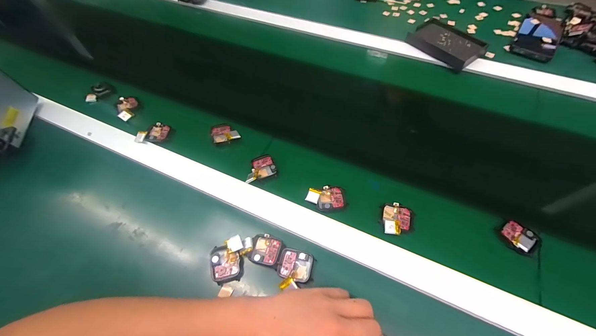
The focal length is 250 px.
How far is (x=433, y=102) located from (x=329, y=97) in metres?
0.401

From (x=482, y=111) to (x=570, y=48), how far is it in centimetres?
38.3

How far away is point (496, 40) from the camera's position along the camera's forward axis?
55.6 cm

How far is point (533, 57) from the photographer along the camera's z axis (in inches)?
20.16

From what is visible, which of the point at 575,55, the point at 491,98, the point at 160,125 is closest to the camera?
the point at 160,125

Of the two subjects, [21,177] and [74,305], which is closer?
[74,305]

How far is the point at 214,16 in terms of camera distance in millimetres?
692

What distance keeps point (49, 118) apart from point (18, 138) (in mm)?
107

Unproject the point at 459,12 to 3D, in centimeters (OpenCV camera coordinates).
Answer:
(39.8, -38.1, 62.3)

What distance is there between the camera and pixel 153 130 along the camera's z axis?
0.449 m

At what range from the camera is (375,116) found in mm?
1065

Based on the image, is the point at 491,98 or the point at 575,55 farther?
the point at 491,98

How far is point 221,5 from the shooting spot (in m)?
0.679

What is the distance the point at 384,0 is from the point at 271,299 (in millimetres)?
731

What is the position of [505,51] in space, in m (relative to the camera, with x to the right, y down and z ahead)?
(0.435, -0.245, 0.531)

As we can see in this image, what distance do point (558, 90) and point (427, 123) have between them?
1.675 feet

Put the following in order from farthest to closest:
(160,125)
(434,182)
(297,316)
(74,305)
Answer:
1. (434,182)
2. (160,125)
3. (74,305)
4. (297,316)

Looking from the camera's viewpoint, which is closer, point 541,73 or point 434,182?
point 541,73

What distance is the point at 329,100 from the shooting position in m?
1.019

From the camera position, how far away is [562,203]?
71.5 centimetres

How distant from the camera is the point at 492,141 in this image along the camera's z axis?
2.936 ft

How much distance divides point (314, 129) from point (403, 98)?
380mm

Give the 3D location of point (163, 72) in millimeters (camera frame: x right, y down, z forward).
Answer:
(-486, -344, 917)
